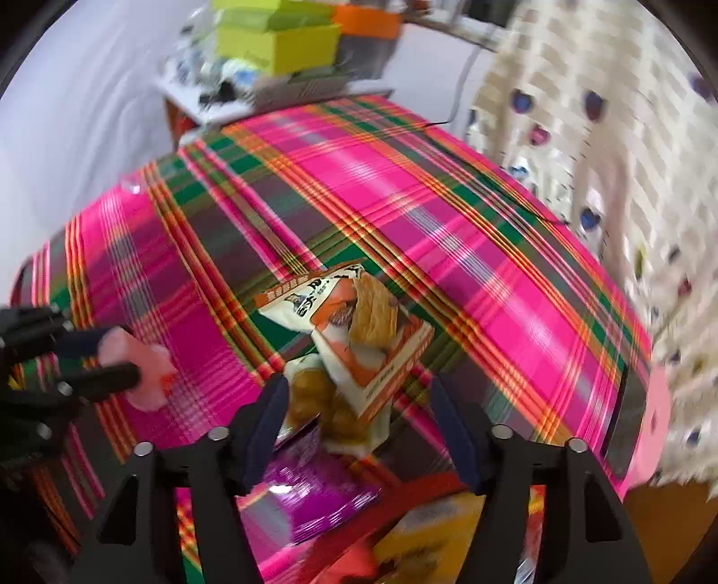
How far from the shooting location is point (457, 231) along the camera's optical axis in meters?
0.283

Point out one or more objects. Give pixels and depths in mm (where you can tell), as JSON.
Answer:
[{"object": "black phone", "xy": [623, 418]}, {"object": "pink stool", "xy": [655, 426]}, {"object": "purple packet", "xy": [309, 489], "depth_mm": 124}, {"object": "white-orange snack bag", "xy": [354, 328], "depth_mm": 154}, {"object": "yellow snack bag", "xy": [323, 404], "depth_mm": 159}]

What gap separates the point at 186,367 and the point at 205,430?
4.8cm

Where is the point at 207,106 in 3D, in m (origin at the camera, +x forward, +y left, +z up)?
(0.370, 0.292, 0.385)

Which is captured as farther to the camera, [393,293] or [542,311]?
[542,311]

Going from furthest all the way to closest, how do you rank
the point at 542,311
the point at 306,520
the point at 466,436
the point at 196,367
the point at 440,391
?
the point at 542,311 > the point at 196,367 > the point at 306,520 > the point at 440,391 > the point at 466,436

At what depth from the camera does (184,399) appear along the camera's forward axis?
0.518ft

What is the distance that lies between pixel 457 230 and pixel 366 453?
24.1 centimetres

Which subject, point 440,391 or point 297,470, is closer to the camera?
point 440,391

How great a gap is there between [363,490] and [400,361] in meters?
0.083

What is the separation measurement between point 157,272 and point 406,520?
0.260 meters

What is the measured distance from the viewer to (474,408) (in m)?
0.085

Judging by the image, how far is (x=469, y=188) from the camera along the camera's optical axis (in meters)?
0.337

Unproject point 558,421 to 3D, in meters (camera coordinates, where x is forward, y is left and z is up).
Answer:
(0.196, -0.191, -0.111)

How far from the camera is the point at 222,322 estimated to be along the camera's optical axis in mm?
190

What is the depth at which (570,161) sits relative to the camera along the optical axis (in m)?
0.365

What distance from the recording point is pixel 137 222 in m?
0.218

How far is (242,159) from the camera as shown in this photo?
28.5cm
